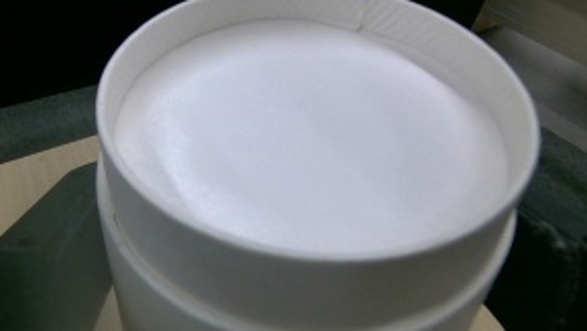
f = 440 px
Which sits in front relative to the camera, pixel (9, 116) or pixel (248, 5)?
Looking at pixel (9, 116) and pixel (248, 5), the camera sits closer to pixel (248, 5).
What's nearer the camera in this picture, pixel (449, 31) or pixel (25, 187)?
Comparing pixel (449, 31) with pixel (25, 187), the nearer to the camera is pixel (449, 31).
Out of pixel (543, 39) and pixel (263, 13), which is closer in?
Of pixel (263, 13) and pixel (543, 39), the one nearer the lens is pixel (263, 13).
